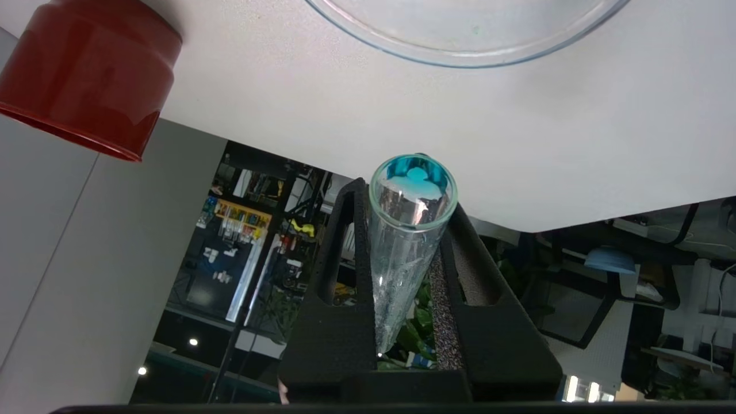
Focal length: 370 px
Query: How far into the scene is the dark red cup at (87, 75), counting from the camera? Give it in centimetres. Round it. Just the number.
Result: 21
Query: What depth would a depth sensor at the camera report for the point at (19, 329)? Give it in centimetres. Round it. Just the number.
Result: 48
Query: Roughly how much farther back than the point at (520, 322) is the point at (598, 138)? Give it in centimetres. Round it. Just the number.
Result: 13
Query: The point at (71, 194) closer than 100 cm to the lens? Return a boolean.
Result: true
